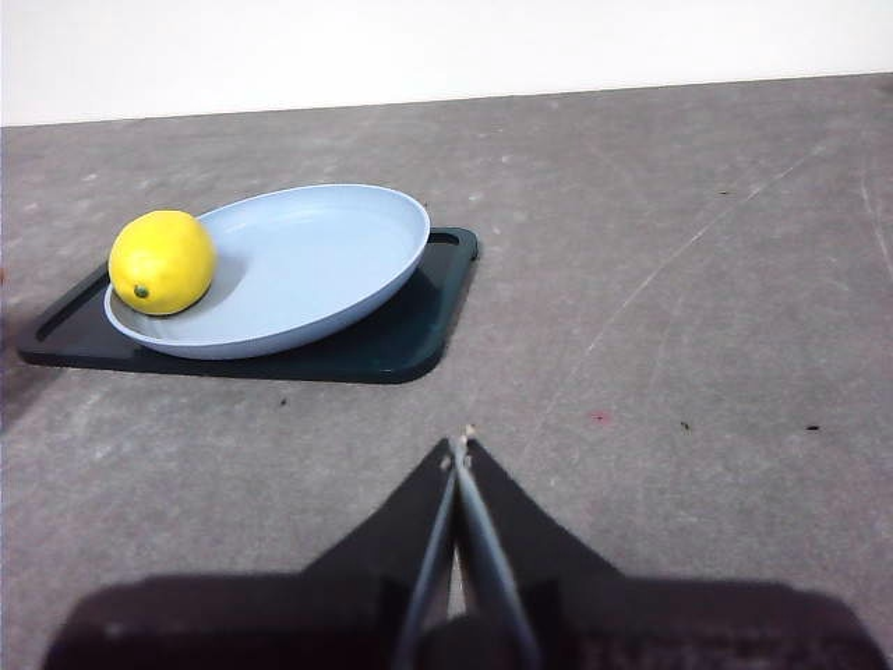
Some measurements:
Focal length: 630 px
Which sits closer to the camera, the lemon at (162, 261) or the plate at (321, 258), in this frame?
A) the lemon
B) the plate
A)
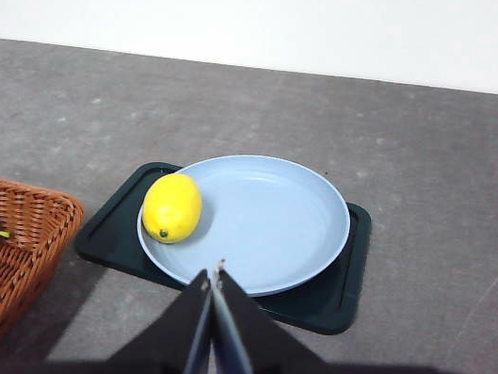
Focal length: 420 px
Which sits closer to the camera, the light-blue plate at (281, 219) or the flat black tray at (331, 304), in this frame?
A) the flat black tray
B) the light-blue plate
A)
